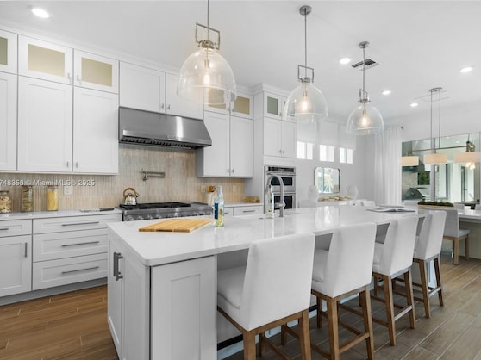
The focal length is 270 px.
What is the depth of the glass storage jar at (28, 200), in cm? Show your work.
Edges: (27, 185), (27, 212)
Actual size ~ 30.4 cm
Size in the image = 212 - 185 = 27 px
Distance from the camera = focal length * actual size / size in the image = 270 * 30.4 / 27 = 304.0 cm
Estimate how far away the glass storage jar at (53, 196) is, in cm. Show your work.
Edges: (52, 185), (52, 211)
Actual size ~ 30.1 cm
Size in the image = 211 - 185 = 26 px
Distance from the camera = focal length * actual size / size in the image = 270 * 30.1 / 26 = 312.6 cm
